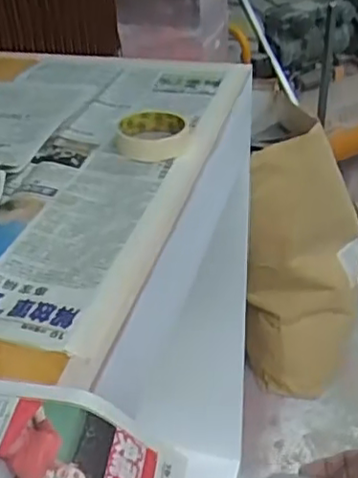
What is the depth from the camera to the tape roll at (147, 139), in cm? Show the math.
Edges: (116, 136), (189, 136)
True span across the view ≈ 8.5 cm
Apparent span = 189 - 116 = 73 px
Focal length ≈ 640 px
Distance from the camera = focal length * true span / apparent span = 640 * 8.5 / 73 = 74.5 cm
